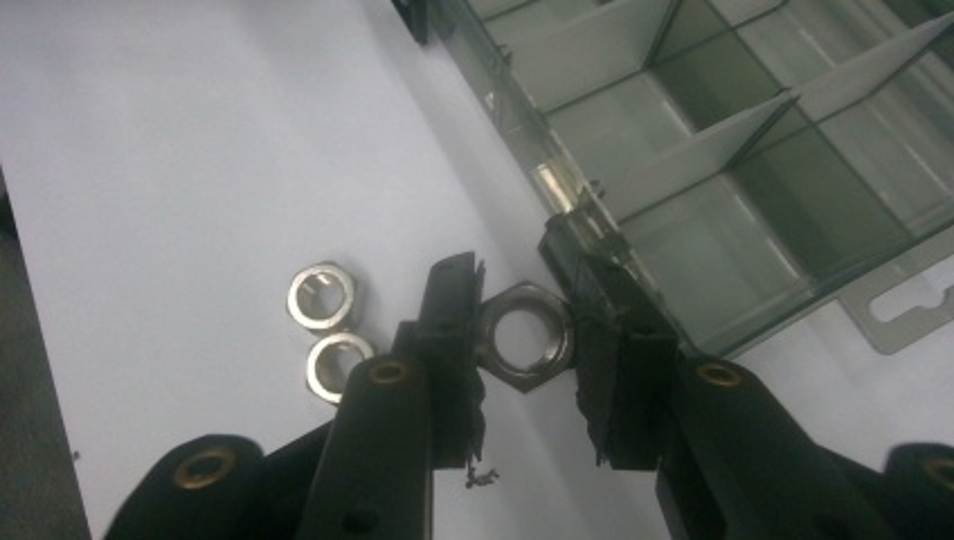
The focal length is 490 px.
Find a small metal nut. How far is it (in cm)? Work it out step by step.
Location: (329, 275)
Edges: (322, 264), (322, 331)
Size in pixels = 331 - 264 = 67 px
Physical size ≈ 2.1 cm
Depth = focal length × physical size / size in pixels = 490 × 2.1 / 67 = 15.4 cm
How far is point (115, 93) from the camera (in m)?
0.19
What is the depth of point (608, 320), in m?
0.08
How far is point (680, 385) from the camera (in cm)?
6.9
